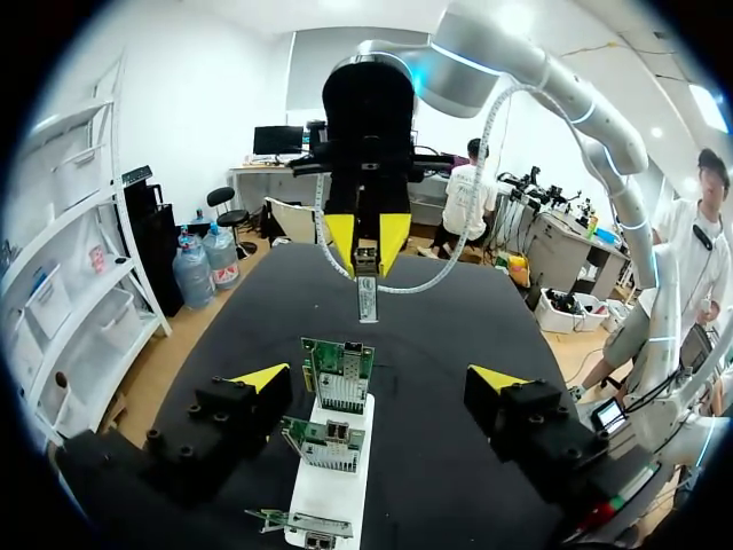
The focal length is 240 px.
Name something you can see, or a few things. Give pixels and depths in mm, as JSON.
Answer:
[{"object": "network port", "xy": [353, 347], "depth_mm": 197}]

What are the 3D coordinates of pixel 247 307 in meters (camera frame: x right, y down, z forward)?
(-0.254, 0.054, 0.423)

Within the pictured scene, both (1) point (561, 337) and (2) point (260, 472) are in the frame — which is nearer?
(2) point (260, 472)

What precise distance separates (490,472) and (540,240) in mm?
1985

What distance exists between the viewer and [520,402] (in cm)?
6.1

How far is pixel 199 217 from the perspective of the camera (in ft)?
5.422

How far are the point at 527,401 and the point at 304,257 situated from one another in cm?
59.9

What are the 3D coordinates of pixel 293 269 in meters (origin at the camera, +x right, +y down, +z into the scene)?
(-0.198, -0.025, 0.547)

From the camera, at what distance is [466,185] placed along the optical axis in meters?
1.658

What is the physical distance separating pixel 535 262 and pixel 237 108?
3.394 meters

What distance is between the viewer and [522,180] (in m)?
1.914

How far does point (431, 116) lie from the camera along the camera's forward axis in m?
2.291

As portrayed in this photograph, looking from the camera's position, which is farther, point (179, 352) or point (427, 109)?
point (427, 109)

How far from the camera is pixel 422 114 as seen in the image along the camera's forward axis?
2.289m

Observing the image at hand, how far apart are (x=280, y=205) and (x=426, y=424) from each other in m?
1.416

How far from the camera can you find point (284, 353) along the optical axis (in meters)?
0.352

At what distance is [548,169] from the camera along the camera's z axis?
7.380 ft

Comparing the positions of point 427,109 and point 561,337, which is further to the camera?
point 427,109
